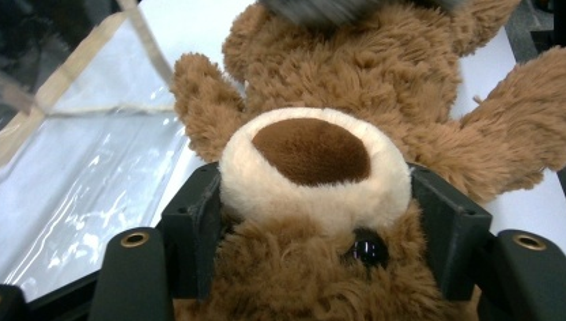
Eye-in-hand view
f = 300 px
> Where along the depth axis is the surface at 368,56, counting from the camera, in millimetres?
152
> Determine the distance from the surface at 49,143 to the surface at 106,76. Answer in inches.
4.1
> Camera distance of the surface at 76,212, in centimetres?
26.0
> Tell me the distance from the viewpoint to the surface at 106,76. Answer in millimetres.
370
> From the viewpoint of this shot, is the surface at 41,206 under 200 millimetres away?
no
